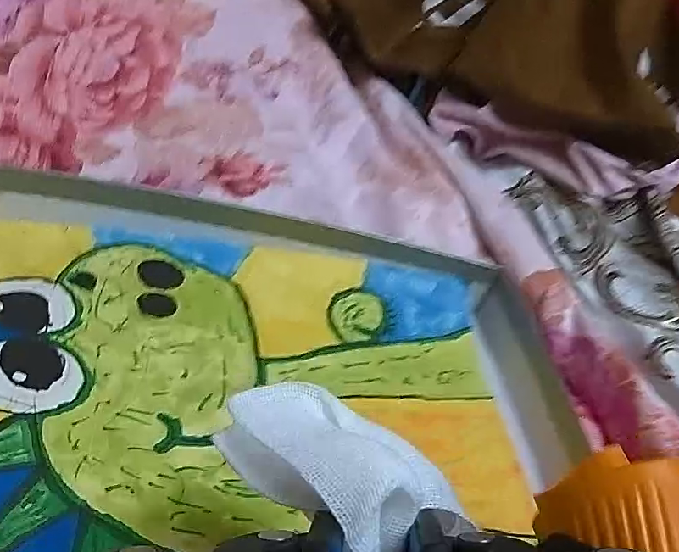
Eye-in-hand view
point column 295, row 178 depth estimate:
43.6cm
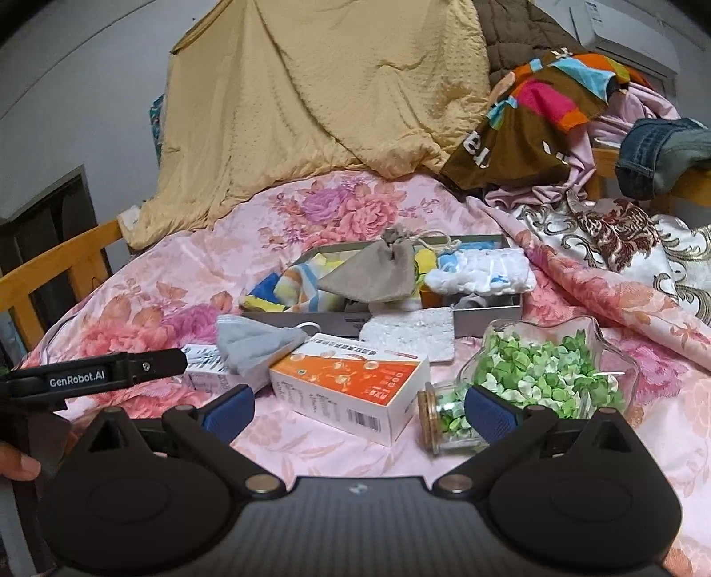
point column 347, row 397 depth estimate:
25.1cm
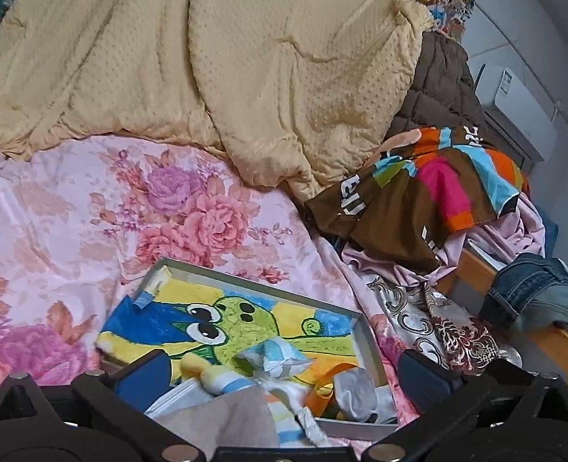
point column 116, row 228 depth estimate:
57.6cm
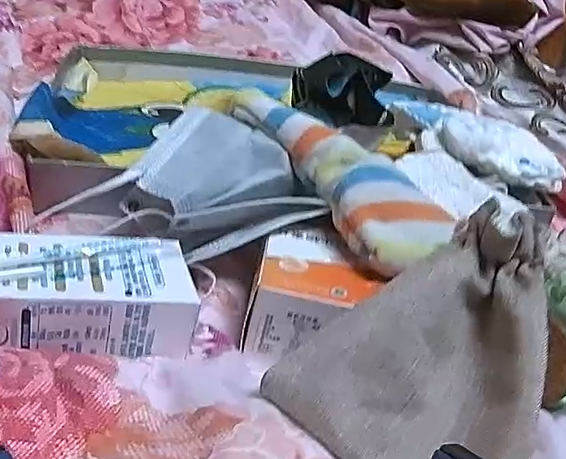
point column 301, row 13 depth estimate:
77.7cm
